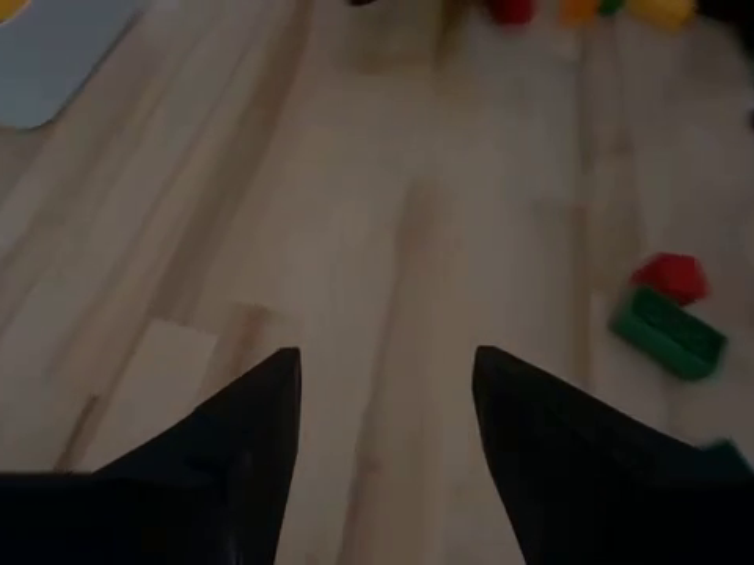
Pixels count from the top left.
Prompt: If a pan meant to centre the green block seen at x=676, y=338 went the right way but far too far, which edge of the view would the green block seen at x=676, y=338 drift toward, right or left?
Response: left

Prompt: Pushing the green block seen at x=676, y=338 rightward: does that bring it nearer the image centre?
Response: no

